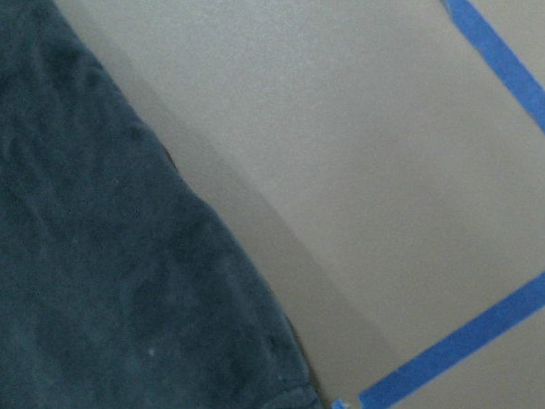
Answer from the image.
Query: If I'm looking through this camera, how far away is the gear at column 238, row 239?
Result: I can't find the gear in this picture.
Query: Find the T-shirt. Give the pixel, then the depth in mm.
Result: column 91, row 261, 172 millimeters
